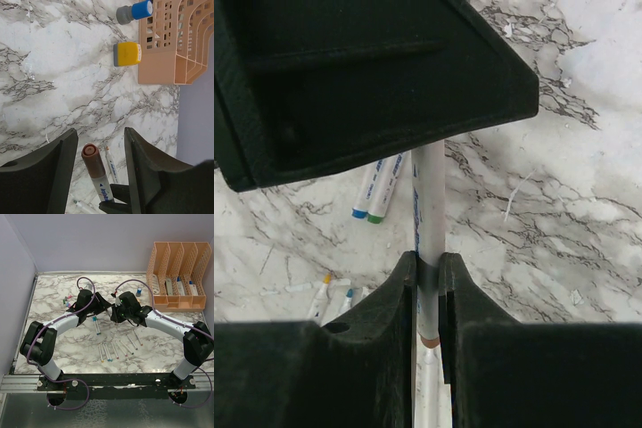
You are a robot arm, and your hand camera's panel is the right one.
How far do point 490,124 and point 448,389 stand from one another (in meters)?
0.228

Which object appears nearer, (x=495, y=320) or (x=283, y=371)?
(x=283, y=371)

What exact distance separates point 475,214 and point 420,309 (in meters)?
0.121

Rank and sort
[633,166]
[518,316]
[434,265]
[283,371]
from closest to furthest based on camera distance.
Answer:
[283,371], [434,265], [633,166], [518,316]

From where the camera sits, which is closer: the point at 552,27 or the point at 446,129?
the point at 446,129

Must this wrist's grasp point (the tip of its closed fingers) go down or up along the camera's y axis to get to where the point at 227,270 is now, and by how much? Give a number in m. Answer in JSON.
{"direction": "down", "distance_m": 0.032}

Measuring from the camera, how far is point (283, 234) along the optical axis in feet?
1.001

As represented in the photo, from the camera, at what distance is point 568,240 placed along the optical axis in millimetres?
237

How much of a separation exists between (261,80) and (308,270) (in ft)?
0.807

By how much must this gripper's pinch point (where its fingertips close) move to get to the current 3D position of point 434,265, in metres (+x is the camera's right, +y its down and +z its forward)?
(0.000, 0.001, -0.010)

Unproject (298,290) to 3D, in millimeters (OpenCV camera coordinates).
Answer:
(-109, 65, 303)

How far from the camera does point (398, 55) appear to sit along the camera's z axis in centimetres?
8.8

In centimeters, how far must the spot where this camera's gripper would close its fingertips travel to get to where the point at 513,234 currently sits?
11.5

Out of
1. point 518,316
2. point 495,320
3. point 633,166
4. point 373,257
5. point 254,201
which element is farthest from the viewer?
point 254,201

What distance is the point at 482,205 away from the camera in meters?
0.253

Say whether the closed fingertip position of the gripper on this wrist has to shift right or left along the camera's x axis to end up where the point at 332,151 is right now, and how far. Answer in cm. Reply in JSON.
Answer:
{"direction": "left", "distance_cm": 2.6}

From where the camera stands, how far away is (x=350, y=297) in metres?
0.283

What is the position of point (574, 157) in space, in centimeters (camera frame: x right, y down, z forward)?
(10.0, -3.8, 23.3)

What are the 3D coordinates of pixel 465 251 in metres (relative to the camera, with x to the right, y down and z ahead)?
(0.028, 0.027, 0.259)

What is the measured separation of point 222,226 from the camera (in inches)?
12.76

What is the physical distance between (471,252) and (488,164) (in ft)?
0.215

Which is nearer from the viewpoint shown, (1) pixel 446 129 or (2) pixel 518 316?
(1) pixel 446 129

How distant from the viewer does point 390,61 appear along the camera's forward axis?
0.089 metres

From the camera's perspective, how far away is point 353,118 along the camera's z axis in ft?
0.296

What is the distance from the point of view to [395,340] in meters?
0.076

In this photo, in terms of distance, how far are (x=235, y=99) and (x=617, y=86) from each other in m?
0.231

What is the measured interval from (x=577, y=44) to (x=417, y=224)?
0.597ft
